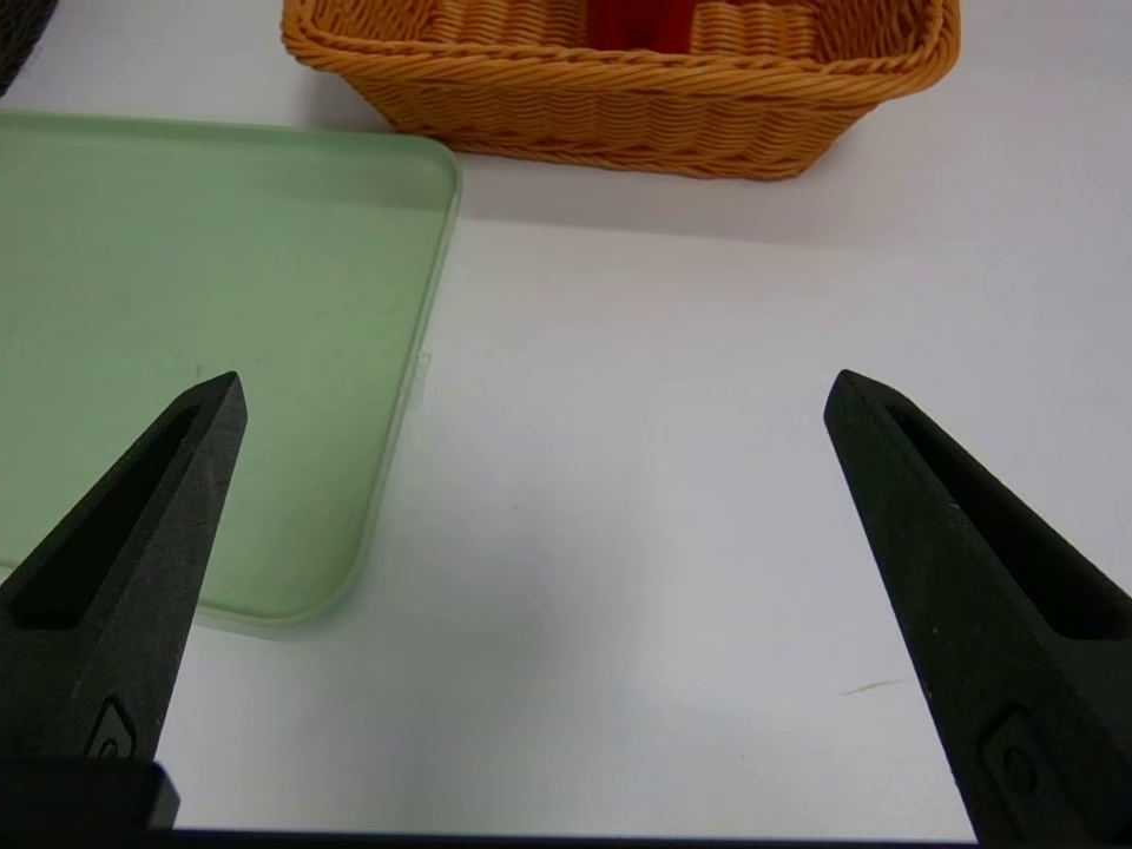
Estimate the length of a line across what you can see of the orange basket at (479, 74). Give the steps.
Physical size ≈ 25.0 cm
Edge pixels: (356, 89), (921, 89)
Apparent size = 921 - 356 = 565 px
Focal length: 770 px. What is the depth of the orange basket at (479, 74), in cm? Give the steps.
Depth = focal length * physical size / apparent size = 770 * 25.0 / 565 = 34.1 cm
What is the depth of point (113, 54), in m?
0.500
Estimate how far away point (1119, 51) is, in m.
0.414
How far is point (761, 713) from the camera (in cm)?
27.9
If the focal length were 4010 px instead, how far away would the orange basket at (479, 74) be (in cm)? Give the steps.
Depth = focal length * physical size / apparent size = 4010 * 25.0 / 565 = 177.4 cm
